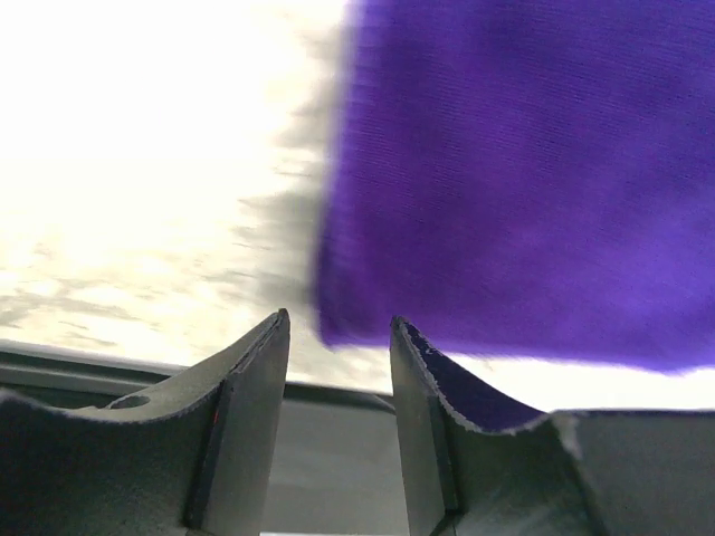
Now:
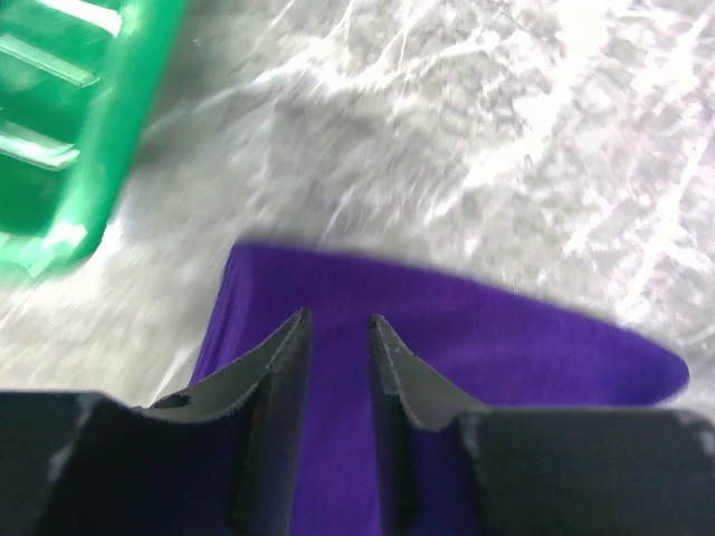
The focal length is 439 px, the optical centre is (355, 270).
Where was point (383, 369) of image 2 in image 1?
on the gripper
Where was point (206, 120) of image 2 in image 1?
out of view
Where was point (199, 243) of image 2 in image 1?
out of view
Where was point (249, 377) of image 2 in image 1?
on the gripper
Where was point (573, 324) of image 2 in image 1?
out of view
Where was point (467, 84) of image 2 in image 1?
out of view
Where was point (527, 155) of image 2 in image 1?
out of view
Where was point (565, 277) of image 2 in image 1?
out of view
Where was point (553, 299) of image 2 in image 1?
out of view
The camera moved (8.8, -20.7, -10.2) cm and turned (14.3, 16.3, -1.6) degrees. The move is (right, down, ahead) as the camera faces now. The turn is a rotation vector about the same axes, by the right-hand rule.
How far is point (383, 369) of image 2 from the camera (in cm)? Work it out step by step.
Match in image 1: it moves with the camera, so can't triangulate
Depth ≈ 9.7 cm
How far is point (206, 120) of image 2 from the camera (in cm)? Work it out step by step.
Match in image 1: out of view, so can't triangulate
Depth ≈ 15.7 cm
